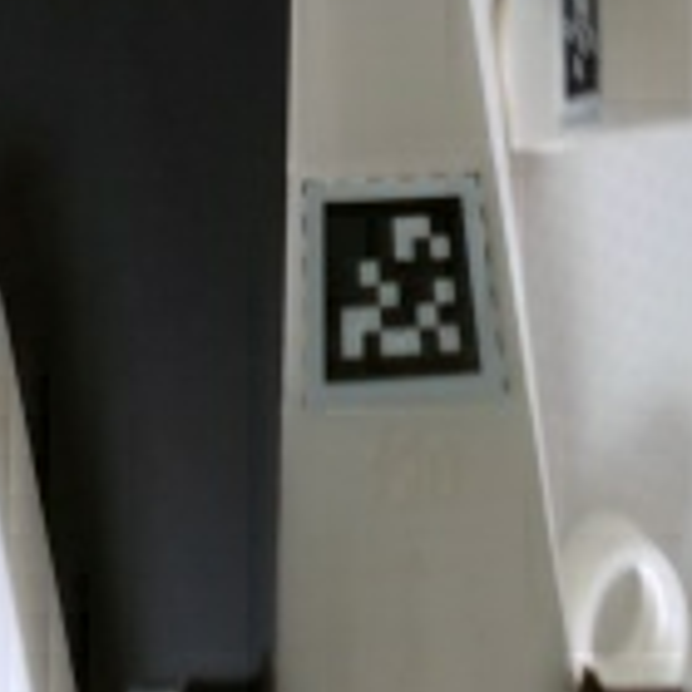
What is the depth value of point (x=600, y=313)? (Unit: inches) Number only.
9.8
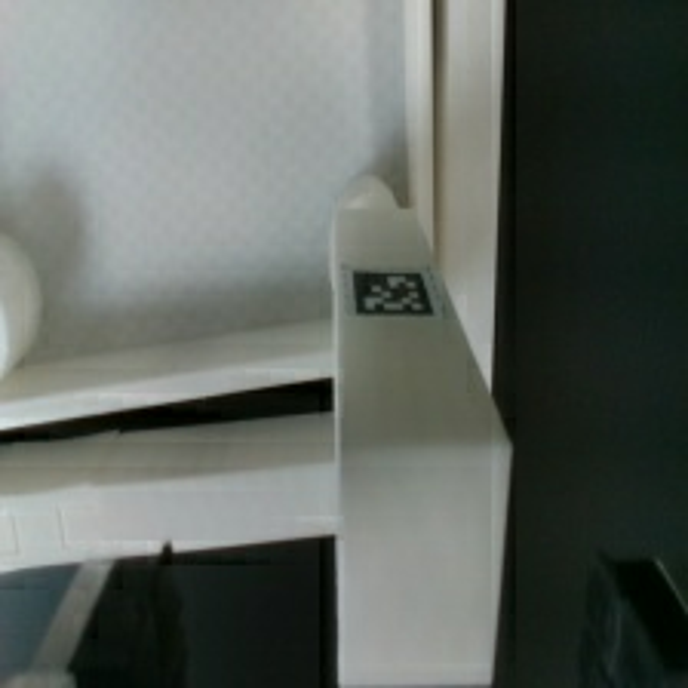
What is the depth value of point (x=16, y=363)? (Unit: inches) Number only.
8.6
